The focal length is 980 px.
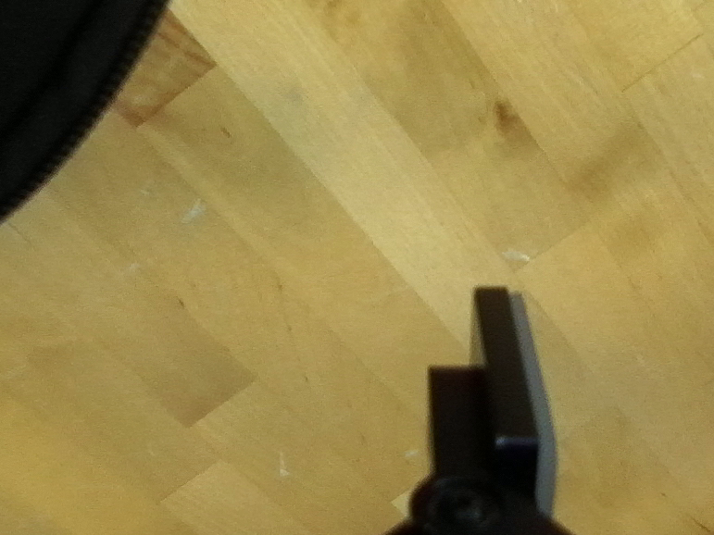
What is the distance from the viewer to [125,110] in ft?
0.840

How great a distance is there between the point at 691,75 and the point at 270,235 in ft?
0.429

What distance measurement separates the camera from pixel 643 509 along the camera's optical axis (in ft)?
1.214

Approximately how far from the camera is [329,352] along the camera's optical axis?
0.307 metres

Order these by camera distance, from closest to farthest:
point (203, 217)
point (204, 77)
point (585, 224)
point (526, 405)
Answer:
point (526, 405) → point (204, 77) → point (203, 217) → point (585, 224)

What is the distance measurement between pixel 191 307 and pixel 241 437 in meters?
0.053

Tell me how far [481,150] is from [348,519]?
14.5 centimetres

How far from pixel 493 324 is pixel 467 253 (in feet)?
0.550

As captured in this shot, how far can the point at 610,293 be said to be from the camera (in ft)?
1.030

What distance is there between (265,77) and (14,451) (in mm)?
143

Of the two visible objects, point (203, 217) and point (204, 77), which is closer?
point (204, 77)

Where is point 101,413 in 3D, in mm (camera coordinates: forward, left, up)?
(303, 79, -45)

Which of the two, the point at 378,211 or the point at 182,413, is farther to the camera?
the point at 182,413

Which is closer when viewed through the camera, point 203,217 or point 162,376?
point 203,217

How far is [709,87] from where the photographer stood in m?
0.282

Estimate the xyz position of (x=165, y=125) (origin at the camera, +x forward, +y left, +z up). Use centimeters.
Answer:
(26.0, 5.1, 3.8)

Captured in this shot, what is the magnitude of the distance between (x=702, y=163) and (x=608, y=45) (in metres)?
0.053

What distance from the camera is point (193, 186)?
27.0 centimetres

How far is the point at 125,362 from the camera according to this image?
29.6cm

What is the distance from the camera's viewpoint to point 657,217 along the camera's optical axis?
30.2 cm

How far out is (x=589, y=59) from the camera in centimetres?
27.1

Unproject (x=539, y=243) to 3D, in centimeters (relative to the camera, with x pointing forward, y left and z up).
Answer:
(30.0, -5.7, 0.7)

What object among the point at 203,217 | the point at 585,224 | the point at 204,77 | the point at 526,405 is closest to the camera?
the point at 526,405
